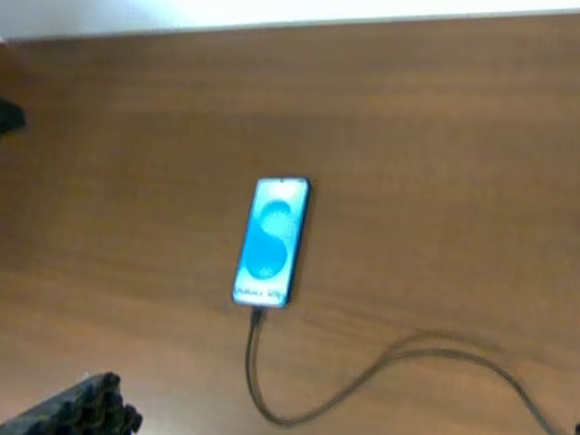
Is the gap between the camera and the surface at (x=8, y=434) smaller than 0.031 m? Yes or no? no
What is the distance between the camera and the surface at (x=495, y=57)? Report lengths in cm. 56.9 cm
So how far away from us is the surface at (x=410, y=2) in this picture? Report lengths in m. 0.620 m
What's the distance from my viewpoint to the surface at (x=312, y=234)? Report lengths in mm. 595 mm
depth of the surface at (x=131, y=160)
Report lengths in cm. 77.7 cm
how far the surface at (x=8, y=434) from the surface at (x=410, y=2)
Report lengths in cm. 65.6 cm
